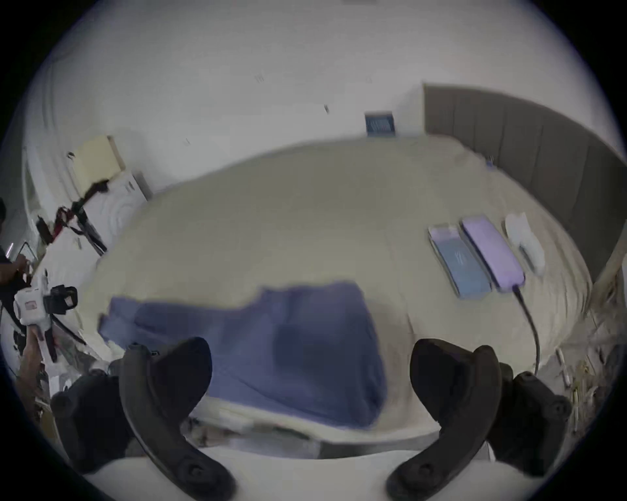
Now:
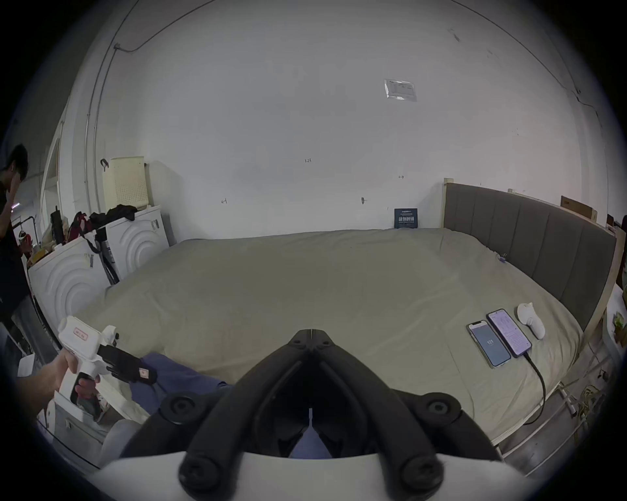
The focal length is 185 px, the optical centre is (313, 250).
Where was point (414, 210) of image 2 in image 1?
[389, 114]
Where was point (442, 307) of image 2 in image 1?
[395, 206]
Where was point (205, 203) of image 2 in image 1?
[169, 149]
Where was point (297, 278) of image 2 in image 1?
[240, 193]
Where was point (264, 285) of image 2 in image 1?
[209, 207]
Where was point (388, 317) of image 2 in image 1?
[320, 219]
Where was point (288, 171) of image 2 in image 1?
[241, 94]
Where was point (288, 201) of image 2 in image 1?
[247, 123]
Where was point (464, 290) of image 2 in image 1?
[431, 189]
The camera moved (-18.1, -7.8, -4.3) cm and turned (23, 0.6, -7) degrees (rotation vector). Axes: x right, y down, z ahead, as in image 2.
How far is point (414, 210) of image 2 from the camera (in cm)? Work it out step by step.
In image 1: (389, 114)
Lens distortion: too large to triangulate
Depth ≈ 115.5 cm
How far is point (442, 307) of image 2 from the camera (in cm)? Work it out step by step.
In image 1: (395, 206)
Lens distortion: too large to triangulate
Depth ≈ 41.5 cm
